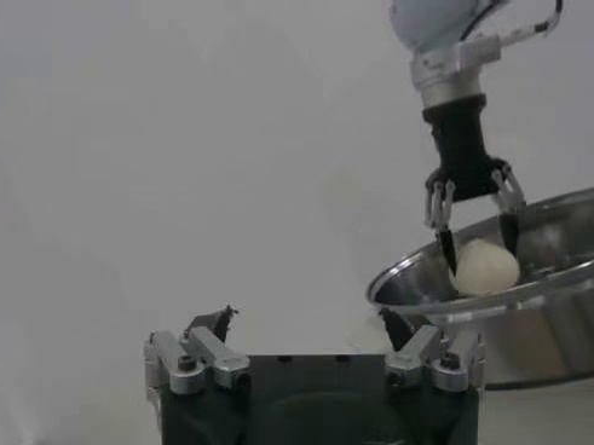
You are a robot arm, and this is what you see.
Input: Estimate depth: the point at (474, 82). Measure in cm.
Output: 38.3
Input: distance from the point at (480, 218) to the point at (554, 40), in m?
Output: 0.347
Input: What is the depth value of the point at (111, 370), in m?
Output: 0.651
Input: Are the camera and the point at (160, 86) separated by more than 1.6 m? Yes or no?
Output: no
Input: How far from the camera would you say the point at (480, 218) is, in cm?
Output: 71.2
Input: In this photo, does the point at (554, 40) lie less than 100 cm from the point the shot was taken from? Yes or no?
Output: yes
